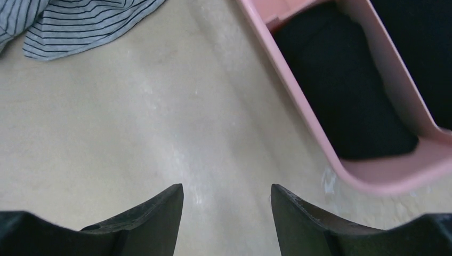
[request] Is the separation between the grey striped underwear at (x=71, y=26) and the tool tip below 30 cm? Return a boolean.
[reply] true
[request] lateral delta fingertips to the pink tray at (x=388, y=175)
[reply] About 0.094 m to the right.
